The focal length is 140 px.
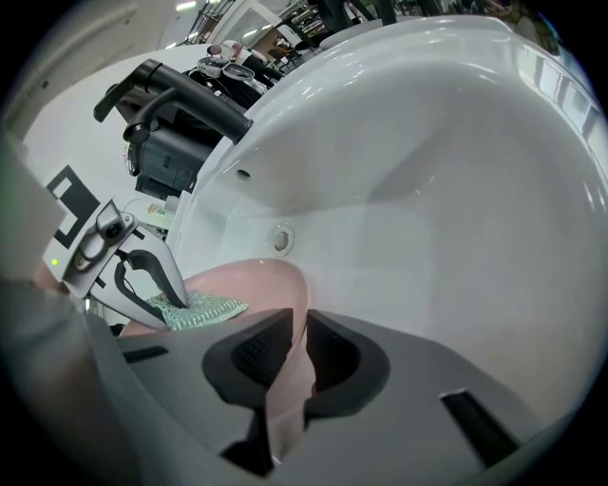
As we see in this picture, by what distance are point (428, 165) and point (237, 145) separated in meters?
0.222

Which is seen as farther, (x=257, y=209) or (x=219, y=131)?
(x=257, y=209)

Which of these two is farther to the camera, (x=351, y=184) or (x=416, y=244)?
(x=351, y=184)

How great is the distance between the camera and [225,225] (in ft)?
1.193

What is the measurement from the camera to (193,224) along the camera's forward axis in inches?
12.87

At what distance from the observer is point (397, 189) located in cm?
12.0

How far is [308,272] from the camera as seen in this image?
0.188 metres

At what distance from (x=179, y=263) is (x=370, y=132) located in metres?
0.471

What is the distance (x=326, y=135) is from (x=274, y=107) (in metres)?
0.086

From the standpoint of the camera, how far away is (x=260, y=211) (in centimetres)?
26.3

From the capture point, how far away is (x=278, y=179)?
177 mm

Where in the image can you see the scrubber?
(207, 308)

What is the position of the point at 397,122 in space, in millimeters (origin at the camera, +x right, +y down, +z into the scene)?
(67, -84, 75)

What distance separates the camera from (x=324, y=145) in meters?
0.118

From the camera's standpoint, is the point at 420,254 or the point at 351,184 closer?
the point at 420,254

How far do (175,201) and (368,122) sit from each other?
35.80 inches

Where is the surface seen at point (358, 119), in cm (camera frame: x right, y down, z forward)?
(4.2, -9.2, 8.6)

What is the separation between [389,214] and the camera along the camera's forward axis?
13.0 centimetres
